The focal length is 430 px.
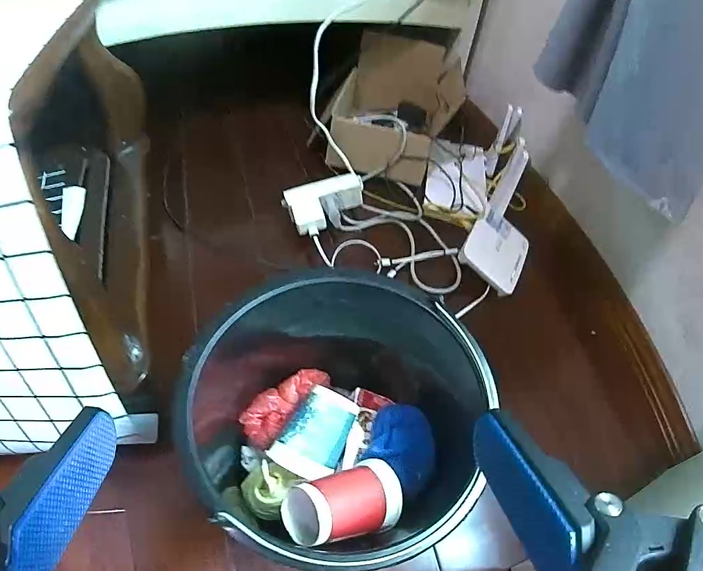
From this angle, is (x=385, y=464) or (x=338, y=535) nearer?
(x=338, y=535)

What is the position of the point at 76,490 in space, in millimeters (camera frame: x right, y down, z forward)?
(-62, 48, 76)

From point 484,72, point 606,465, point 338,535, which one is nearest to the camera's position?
point 338,535

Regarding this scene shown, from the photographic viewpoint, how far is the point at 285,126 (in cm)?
91.4

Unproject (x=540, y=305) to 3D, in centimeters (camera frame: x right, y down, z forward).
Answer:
(33.1, 3.4, 69.6)

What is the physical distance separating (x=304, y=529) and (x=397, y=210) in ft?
1.94

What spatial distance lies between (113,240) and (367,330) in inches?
15.61

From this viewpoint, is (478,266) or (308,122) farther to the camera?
(308,122)

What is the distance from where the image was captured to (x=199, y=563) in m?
0.40

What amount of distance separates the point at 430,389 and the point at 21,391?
0.39 m

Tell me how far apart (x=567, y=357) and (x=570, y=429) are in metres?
0.12

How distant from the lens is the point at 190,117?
2.972ft

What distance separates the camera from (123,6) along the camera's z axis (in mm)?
548

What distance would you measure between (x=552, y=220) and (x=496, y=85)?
33.2 cm

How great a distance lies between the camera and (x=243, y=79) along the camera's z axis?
3.413ft

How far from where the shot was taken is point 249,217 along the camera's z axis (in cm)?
72.7

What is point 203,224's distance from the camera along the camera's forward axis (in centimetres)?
70.6

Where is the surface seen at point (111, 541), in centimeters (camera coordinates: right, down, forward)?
(-27.8, 31.3, 38.7)

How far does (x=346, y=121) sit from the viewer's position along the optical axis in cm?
75.1

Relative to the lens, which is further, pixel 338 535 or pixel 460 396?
pixel 460 396

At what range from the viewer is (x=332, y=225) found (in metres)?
0.72

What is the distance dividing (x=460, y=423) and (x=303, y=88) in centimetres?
95.7

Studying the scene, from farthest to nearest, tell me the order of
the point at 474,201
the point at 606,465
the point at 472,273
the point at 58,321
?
the point at 474,201, the point at 472,273, the point at 606,465, the point at 58,321
